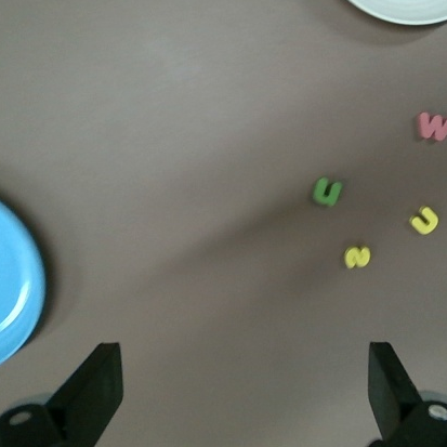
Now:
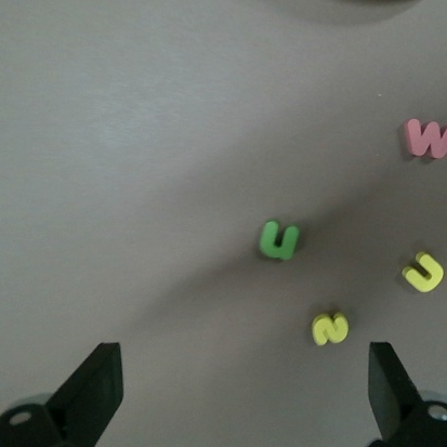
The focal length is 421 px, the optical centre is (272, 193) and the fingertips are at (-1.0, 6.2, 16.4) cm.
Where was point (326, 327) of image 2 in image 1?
[354, 255]
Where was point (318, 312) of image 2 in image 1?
[349, 244]
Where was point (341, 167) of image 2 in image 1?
[372, 143]
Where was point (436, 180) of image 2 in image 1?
[438, 155]
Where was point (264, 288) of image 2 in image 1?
[313, 225]
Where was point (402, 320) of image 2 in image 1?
[407, 254]
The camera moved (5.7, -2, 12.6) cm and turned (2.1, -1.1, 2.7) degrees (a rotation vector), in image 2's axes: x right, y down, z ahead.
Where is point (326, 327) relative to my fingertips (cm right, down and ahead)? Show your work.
Same point in image 1: (354, 255)
Lens distortion: small
Without the rotation = (354, 255) rotated by (-2.1, 1.1, -2.7) degrees = (366, 267)
Disparity in y = 267 - 327 = -60 px
Pixels from centre = 267 - 193 = 74 px
Depth = (focal length * move down - pixels from centre * move ahead) / disparity = (421 * (-2) - 74 * 12.6) / (-60) = (-842 - 932.4) / (-60) = -1774.4 / (-60) = 29.6 cm
Right of the camera = (x - centre x) * depth / focal length = (326 - 272) * 29.6 / 421 = 3.8 cm
Down from the camera = (y - centre y) * depth / focal length = (327 - 193) * 29.6 / 421 = 9.4 cm
From the fingertips = (right, down, depth) - fingertips = (3.8, 9.4, 29.6) - (-1.0, 6.2, 16.4) = (4.8, 3.2, 13.2) cm
Between the fingers? no
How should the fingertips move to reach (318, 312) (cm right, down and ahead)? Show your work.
Same point in image 1: (349, 244)
Lens distortion: small
Without the rotation = (349, 244) rotated by (-2.1, 1.1, -2.7) degrees = (360, 256)
Disparity in y = 256 - 312 = -56 px
Pixels from centre = 256 - 193 = 63 px
Depth = (focal length * move down - pixels from centre * move ahead) / disparity = (421 * (-2) - 63 * 12.6) / (-56) = (-842 - 793.8) / (-56) = -1635.8 / (-56) = 29.2 cm
Right of the camera = (x - centre x) * depth / focal length = (318 - 272) * 29.2 / 421 = 3.2 cm
Down from the camera = (y - centre y) * depth / focal length = (312 - 193) * 29.2 / 421 = 8.3 cm
From the fingertips = (right, down, depth) - fingertips = (3.2, 8.3, 29.2) - (-1.0, 6.2, 16.4) = (4.2, 2.1, 12.8) cm
Between the fingers? no
